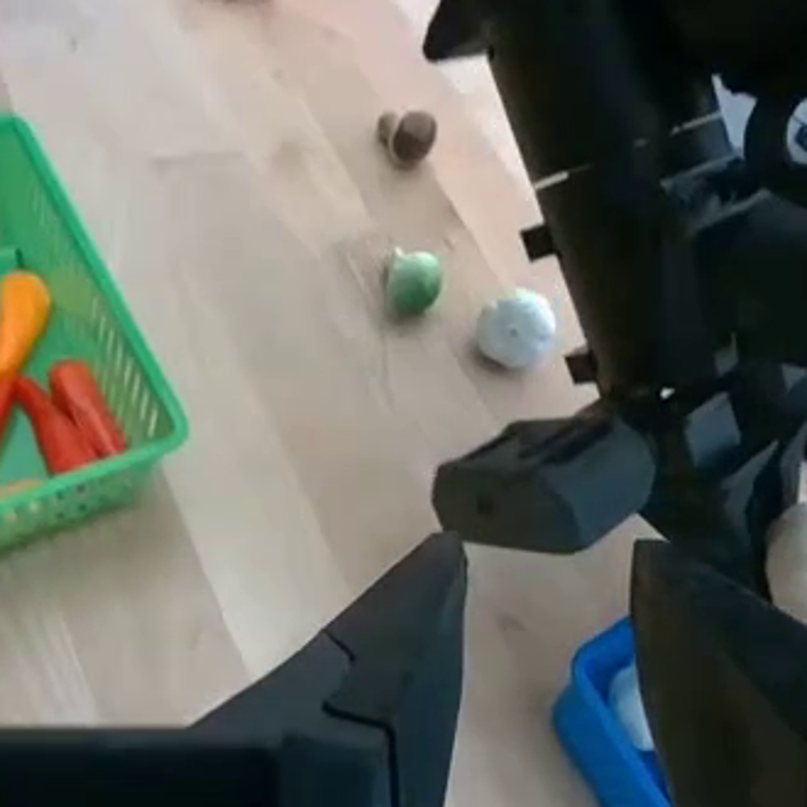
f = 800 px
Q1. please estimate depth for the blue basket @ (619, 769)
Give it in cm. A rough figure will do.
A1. About 26 centimeters.

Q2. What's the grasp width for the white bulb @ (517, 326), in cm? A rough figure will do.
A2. About 3 centimeters.

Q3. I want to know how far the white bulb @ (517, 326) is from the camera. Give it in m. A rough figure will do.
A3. About 0.36 meters.

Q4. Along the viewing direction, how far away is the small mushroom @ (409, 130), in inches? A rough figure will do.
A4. About 16 inches.

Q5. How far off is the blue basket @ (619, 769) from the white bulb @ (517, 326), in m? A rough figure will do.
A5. About 0.19 meters.

